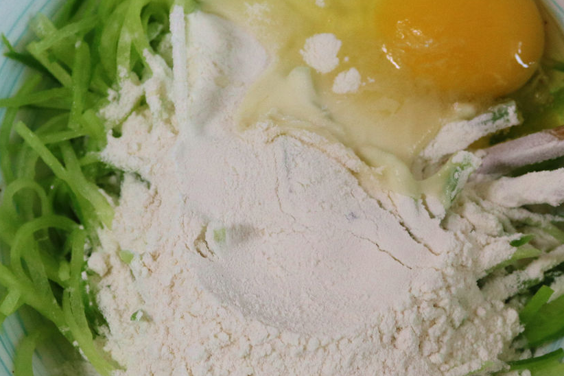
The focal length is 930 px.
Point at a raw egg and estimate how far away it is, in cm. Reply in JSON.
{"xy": [460, 26], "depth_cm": 21.4}
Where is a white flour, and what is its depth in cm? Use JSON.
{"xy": [289, 310], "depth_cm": 18.3}
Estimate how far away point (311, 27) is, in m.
0.222
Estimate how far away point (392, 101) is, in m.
0.219
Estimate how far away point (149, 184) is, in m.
0.203
